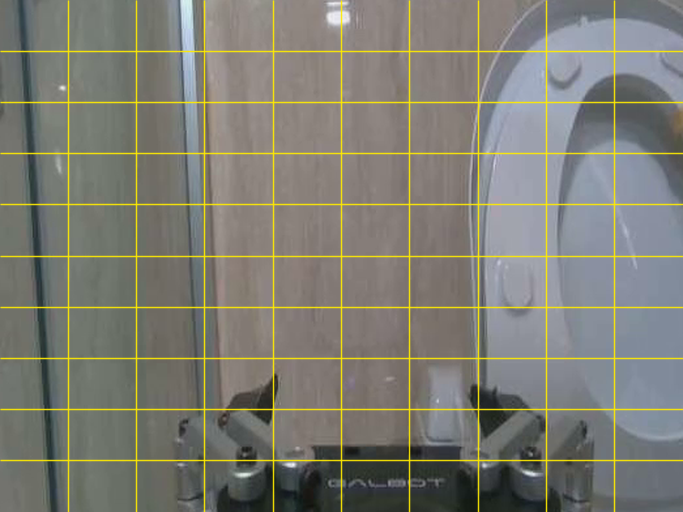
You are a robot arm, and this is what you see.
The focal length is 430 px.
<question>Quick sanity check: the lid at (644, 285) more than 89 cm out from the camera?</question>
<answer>no</answer>
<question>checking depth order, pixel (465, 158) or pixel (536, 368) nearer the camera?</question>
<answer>pixel (536, 368)</answer>
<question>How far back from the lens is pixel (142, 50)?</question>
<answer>Somewhere near 72.0 cm.</answer>
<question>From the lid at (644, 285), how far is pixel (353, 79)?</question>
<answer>My estimate is 50.2 cm.</answer>
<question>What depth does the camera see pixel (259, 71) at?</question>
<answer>Estimated at 74.8 cm.</answer>
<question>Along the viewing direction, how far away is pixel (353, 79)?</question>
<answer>74.4 cm, roughly.</answer>
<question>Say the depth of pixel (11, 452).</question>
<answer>It's roughly 72.5 cm from the lens.</answer>
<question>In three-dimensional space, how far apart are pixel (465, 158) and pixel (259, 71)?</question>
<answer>Around 38.0 cm.</answer>
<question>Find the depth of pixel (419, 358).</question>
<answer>It's 70.9 cm away.</answer>
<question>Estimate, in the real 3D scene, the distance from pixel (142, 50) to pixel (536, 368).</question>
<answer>Around 70.2 cm.</answer>
